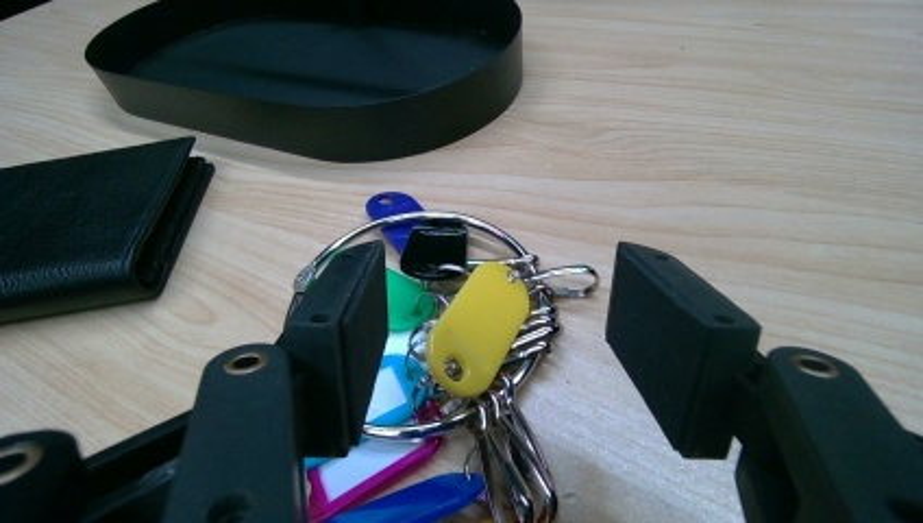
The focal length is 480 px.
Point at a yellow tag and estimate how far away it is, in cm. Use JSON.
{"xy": [473, 336], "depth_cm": 12.7}
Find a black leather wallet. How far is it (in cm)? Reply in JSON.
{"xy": [96, 210], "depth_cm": 19.7}
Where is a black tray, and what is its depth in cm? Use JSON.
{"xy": [345, 81], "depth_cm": 28.9}
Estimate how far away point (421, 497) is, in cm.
10.8
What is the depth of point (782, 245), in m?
0.164
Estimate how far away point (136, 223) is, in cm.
18.7
